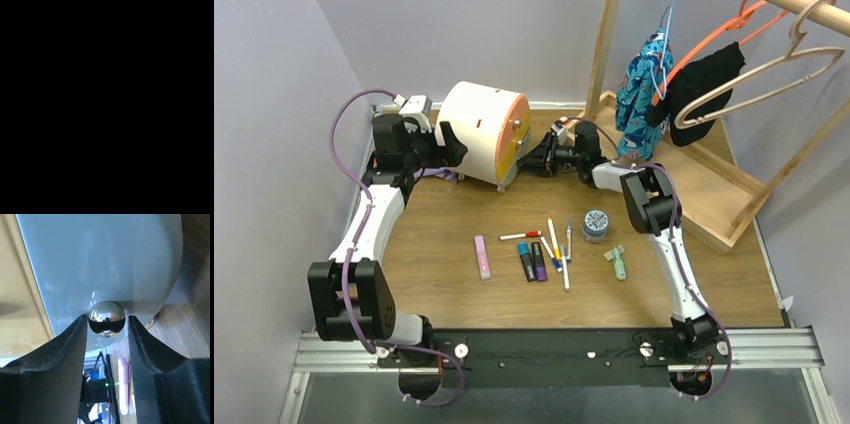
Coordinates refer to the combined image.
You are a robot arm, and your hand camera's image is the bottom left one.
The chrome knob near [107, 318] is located 0.02 m from the end effector's fingertips.
